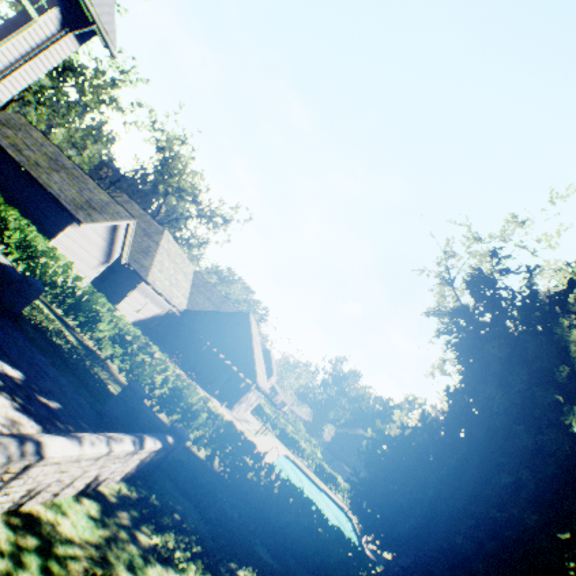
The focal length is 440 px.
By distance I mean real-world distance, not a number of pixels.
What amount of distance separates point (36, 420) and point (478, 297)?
1901cm

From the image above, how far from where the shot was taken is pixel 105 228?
27014mm

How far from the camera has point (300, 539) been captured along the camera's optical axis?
56.2 feet

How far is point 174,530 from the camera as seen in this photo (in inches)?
300

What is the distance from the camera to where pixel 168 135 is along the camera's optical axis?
5887cm

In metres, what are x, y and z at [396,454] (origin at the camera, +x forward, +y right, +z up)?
(22.37, 5.81, -8.76)

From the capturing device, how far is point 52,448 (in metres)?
4.98

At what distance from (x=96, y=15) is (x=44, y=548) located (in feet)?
42.0

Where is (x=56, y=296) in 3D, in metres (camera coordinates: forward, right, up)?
(19.84, -9.92, -0.39)

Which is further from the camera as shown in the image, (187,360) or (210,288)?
(210,288)

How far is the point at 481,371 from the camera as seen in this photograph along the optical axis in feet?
71.5

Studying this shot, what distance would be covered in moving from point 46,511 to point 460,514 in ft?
67.8

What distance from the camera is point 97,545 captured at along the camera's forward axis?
19.1 ft

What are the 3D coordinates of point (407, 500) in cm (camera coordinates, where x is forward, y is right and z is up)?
(2057, 589, -1034)

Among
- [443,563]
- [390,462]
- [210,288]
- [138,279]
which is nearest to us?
[443,563]

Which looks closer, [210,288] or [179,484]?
[179,484]

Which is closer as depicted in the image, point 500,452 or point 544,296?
point 500,452

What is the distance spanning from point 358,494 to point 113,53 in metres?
22.5

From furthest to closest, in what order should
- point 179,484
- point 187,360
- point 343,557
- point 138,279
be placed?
point 187,360
point 138,279
point 343,557
point 179,484

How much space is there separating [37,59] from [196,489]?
12.9m

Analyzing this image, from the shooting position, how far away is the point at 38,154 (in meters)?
27.8

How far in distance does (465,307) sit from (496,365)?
14.3ft

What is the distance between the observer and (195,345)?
140 ft
